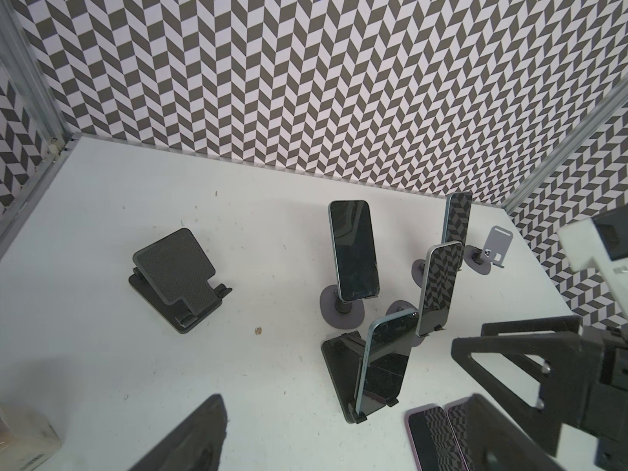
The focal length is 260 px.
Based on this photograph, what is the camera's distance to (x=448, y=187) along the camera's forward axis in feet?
2.610

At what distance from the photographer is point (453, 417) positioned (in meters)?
0.374

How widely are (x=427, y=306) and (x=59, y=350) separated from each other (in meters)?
0.485

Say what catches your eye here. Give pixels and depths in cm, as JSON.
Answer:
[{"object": "black folding phone stand", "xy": [336, 363], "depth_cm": 39.1}]

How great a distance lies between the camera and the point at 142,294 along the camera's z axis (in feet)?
1.321

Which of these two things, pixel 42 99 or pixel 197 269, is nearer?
pixel 197 269

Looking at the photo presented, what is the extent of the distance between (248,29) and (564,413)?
0.607m

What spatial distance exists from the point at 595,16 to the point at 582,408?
0.747 metres

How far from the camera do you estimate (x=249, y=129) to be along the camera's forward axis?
61.9 cm

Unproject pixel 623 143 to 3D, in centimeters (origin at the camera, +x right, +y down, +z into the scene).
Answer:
(77.0, -22.1, 59.4)

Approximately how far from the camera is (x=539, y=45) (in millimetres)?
533

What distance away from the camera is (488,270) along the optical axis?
2.012ft

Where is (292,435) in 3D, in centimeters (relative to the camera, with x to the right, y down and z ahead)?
(-2.7, 24.3, 32.7)

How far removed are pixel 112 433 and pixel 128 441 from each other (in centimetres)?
1.9

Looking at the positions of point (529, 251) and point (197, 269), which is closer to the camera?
point (197, 269)

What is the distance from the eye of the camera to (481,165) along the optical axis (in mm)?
746

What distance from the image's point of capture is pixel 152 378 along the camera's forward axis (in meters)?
0.340
